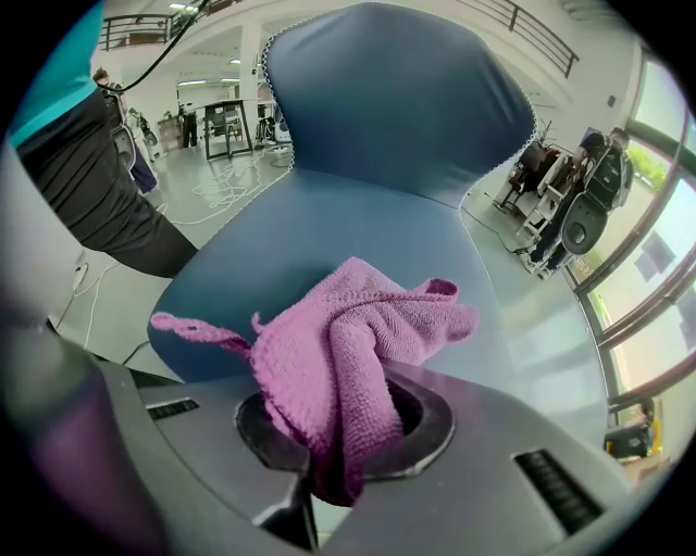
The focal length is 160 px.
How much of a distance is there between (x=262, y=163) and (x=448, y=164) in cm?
202.0

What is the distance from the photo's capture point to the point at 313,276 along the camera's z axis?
149 millimetres

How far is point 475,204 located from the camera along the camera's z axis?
1810mm

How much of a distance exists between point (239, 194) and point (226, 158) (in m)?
1.406

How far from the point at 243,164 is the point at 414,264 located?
2203mm

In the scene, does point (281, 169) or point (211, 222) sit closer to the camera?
point (211, 222)

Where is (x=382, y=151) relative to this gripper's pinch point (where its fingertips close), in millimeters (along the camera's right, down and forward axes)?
(64, -281, 152)

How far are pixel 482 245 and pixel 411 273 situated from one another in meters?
1.426

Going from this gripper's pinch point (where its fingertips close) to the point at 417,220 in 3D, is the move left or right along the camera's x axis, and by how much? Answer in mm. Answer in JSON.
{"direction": "right", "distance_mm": 110}

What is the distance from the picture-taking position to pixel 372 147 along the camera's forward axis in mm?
255

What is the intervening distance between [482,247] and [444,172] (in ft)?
4.093

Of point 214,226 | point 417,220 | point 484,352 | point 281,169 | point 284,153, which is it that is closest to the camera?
point 484,352

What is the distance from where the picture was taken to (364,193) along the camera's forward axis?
0.903 ft

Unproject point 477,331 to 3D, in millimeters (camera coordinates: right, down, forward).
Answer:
(126, 57, 134)

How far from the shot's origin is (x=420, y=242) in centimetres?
20.5

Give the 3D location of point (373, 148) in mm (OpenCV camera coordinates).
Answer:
(41, -233, 256)

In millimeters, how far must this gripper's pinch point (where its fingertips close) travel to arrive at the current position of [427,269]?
130

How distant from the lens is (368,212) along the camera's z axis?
234mm

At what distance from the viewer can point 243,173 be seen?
127.7 centimetres

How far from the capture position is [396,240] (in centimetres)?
19.9

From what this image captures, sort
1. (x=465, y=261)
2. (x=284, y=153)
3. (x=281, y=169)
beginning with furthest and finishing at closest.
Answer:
(x=284, y=153)
(x=281, y=169)
(x=465, y=261)

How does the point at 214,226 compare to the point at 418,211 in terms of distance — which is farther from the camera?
the point at 214,226

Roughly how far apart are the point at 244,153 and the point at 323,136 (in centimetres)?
252.0

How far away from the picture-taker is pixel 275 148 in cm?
196.8

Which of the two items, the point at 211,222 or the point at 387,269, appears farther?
the point at 211,222

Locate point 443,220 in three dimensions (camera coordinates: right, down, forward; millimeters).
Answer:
(159, -93, 256)
